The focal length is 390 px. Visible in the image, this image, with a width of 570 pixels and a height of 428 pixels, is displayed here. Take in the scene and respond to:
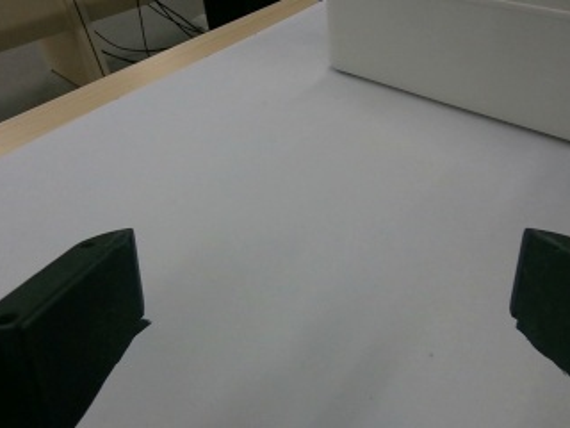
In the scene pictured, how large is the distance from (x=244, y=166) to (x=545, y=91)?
242 millimetres

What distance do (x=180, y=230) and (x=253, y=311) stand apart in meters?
0.081

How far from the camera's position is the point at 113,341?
7.9cm

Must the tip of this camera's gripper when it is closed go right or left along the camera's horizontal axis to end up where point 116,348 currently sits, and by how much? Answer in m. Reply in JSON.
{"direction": "left", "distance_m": 0.048}

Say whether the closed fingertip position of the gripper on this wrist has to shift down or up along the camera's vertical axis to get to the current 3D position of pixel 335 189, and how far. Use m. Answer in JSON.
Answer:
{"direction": "up", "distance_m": 0.025}

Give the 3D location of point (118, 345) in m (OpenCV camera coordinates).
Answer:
(-0.035, 0.027, 0.081)

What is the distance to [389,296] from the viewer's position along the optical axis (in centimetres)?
22.2

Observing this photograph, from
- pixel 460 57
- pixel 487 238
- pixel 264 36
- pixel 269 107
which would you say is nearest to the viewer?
pixel 487 238

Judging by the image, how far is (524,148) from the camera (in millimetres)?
312

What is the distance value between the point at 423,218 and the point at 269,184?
0.113 metres

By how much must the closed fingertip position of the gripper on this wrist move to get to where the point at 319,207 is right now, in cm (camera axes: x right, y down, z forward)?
(1.2, -1.2, 16.0)

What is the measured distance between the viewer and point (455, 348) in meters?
0.199

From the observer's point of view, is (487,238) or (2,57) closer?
(487,238)

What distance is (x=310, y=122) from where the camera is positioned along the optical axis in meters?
0.348

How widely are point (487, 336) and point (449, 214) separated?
9.0cm

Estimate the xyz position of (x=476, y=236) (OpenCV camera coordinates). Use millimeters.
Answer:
(126, 15, 250)

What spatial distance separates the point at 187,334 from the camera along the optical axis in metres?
0.210

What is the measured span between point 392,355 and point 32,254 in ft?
0.753

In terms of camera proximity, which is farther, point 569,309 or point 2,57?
point 2,57

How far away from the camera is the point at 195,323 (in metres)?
0.214

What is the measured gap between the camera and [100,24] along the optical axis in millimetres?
2003

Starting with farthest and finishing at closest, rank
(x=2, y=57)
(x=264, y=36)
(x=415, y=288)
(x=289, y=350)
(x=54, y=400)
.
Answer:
(x=2, y=57)
(x=264, y=36)
(x=415, y=288)
(x=289, y=350)
(x=54, y=400)

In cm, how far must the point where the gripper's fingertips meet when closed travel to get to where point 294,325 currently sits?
11.2

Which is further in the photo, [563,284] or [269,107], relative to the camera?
[269,107]

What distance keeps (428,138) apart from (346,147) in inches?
2.84

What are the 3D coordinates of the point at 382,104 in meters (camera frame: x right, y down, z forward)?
(0.093, -0.105, 0.367)

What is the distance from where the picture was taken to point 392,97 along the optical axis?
14.75 inches
